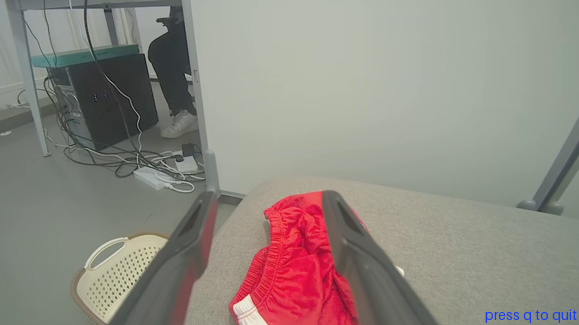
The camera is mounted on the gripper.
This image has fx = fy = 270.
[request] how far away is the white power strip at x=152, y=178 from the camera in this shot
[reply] 118.9 cm.
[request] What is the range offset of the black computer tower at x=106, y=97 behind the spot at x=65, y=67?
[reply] 22.4 cm.
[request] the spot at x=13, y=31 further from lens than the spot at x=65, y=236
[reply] Yes.
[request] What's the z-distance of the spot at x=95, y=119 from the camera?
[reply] 137.7 cm.
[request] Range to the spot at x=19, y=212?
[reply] 95.4 cm.
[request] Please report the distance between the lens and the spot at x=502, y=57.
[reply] 59.0 cm.
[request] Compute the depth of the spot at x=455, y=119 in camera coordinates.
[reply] 66.8 cm.
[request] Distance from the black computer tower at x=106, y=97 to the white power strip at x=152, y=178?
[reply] 61.4 cm.
